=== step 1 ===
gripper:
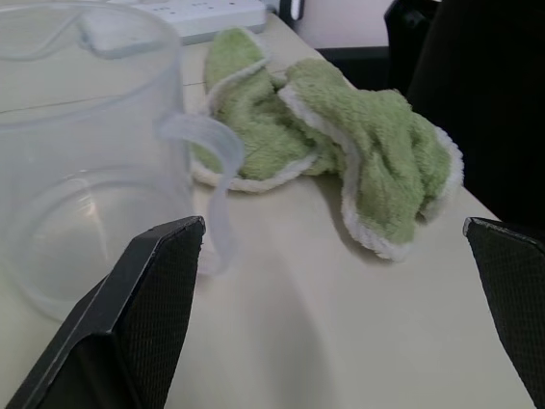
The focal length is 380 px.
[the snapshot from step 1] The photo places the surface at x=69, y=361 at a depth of 0.053 meters.
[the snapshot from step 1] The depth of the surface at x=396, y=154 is 0.202 meters.
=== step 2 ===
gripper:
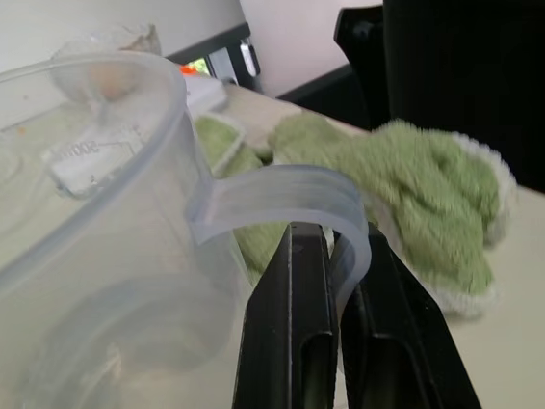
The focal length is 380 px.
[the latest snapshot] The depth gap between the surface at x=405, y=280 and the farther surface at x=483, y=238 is 0.116 meters.
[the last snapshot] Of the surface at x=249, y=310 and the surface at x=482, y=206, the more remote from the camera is the surface at x=482, y=206.
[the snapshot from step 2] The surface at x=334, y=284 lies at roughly 0.070 meters from the camera.
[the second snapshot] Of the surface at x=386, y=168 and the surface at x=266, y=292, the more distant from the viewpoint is the surface at x=386, y=168.
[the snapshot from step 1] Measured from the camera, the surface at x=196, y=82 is 0.313 meters away.
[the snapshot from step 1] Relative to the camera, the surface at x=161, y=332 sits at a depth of 0.071 meters.
